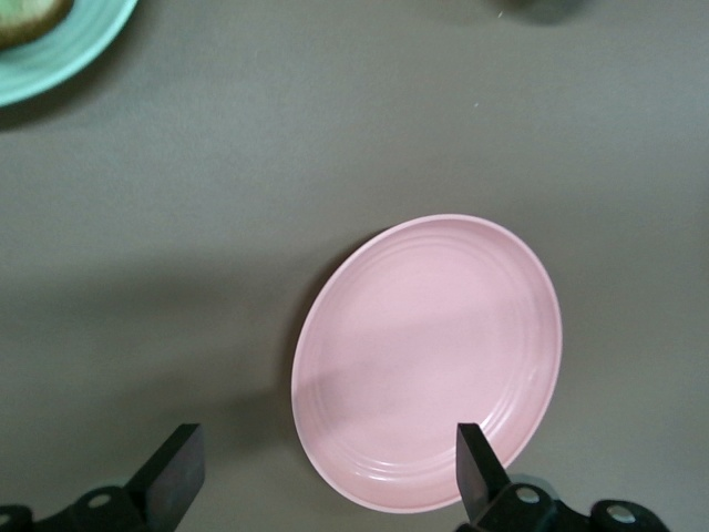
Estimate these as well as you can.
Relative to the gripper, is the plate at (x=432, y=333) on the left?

no

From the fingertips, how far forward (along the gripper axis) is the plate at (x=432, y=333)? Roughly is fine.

Around 0.13 meters forward.

